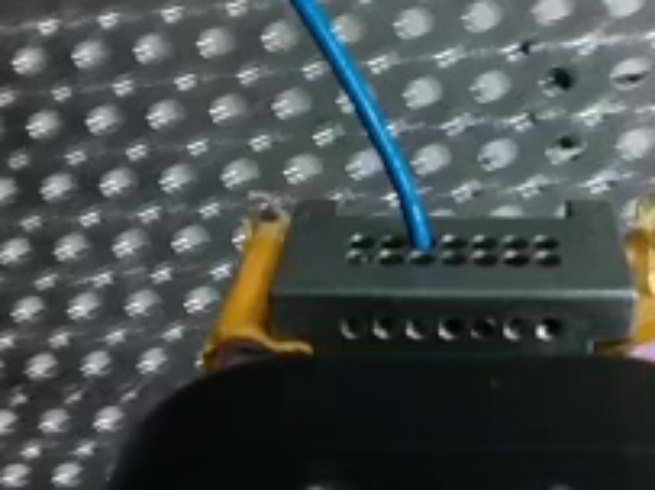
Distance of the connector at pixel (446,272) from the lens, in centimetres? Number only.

11.3

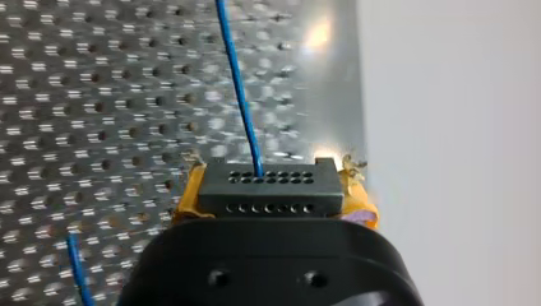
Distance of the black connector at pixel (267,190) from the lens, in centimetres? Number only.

11.0

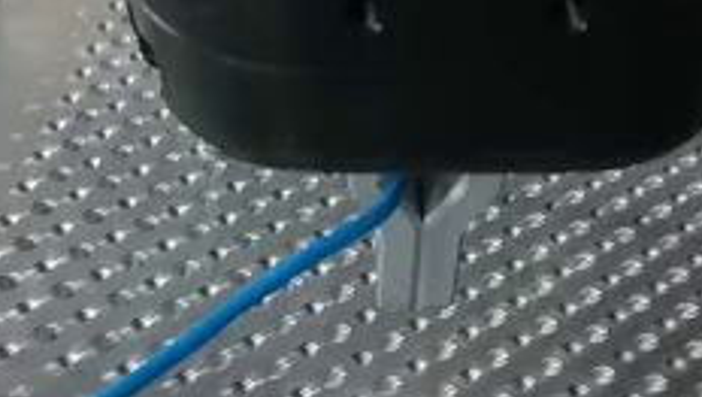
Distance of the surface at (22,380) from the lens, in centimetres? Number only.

30.2

